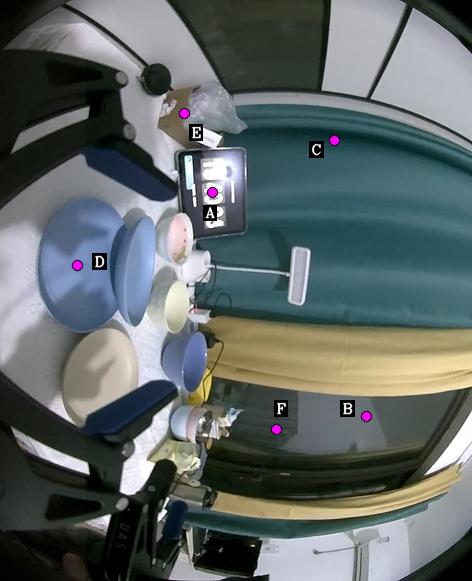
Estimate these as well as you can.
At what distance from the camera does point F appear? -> ~1225 mm
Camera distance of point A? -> ~540 mm
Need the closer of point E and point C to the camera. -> point E
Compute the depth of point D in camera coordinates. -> ~259 mm
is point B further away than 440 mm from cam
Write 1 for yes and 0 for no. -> 1
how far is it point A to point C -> ~383 mm
